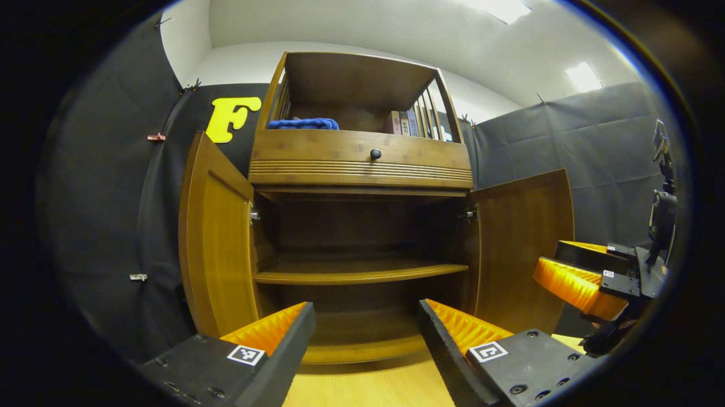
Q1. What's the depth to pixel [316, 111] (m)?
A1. About 0.866 m from the camera.

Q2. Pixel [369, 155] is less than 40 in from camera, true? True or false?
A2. true

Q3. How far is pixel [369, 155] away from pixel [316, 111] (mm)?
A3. Somewhere around 568 mm.

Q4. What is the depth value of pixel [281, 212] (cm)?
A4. 76.0 cm, roughly.

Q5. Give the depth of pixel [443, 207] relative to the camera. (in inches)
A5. 25.6 in, roughly.

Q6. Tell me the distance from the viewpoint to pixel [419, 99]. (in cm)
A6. I'd say 82.4 cm.

